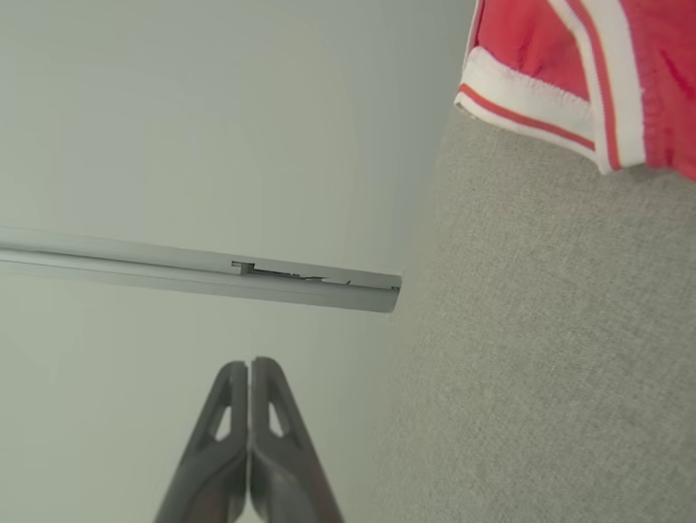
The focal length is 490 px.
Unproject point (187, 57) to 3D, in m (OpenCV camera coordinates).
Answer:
(-0.213, -0.269, 0.645)

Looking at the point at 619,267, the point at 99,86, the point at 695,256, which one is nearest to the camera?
the point at 695,256

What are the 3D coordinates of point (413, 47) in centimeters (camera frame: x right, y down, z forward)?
(7.6, -27.3, 69.6)

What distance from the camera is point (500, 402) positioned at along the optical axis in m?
0.258

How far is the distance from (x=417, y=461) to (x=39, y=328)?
670mm

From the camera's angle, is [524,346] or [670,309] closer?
[670,309]

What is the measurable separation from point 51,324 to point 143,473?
0.337m

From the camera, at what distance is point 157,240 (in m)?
0.710

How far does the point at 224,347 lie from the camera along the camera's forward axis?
2.567 feet

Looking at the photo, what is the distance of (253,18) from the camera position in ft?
2.127

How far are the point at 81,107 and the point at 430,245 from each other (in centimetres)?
52.3

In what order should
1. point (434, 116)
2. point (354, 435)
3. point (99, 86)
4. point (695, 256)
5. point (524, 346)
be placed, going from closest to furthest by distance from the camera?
point (695, 256), point (524, 346), point (99, 86), point (434, 116), point (354, 435)

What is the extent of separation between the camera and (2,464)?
2.524ft

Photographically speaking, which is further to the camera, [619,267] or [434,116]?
[434,116]

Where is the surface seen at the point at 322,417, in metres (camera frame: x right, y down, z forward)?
(-0.047, 0.271, 0.850)

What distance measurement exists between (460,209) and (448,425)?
0.463 ft

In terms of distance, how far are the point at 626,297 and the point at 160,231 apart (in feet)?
2.085

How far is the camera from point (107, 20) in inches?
24.14

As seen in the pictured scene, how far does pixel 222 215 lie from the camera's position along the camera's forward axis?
0.717 meters

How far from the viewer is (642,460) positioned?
0.585 ft

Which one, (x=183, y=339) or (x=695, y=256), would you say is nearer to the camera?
(x=695, y=256)

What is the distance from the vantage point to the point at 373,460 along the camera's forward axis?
41.1cm

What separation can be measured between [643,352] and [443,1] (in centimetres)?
61.1
